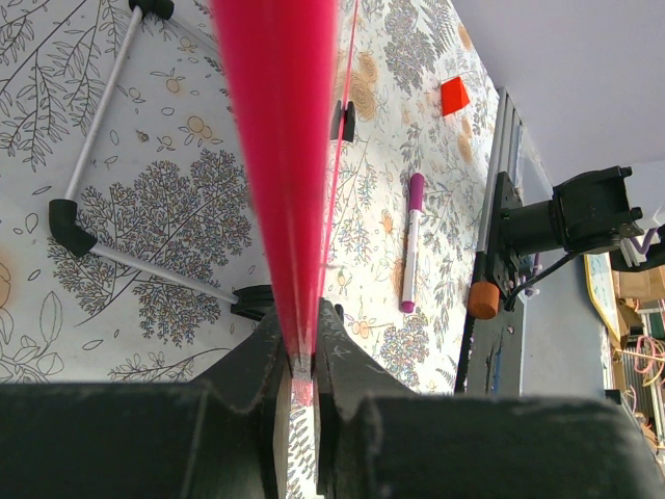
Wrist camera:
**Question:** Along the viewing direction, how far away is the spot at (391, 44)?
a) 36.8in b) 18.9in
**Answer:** b) 18.9in

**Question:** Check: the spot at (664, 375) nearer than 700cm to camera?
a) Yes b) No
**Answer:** a) Yes

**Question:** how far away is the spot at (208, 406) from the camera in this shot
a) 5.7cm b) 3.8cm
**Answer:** b) 3.8cm

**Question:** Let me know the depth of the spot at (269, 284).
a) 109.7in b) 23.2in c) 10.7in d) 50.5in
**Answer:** c) 10.7in

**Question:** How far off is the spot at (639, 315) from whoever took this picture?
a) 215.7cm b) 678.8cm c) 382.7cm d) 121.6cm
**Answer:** c) 382.7cm

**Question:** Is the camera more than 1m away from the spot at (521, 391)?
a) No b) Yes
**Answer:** a) No

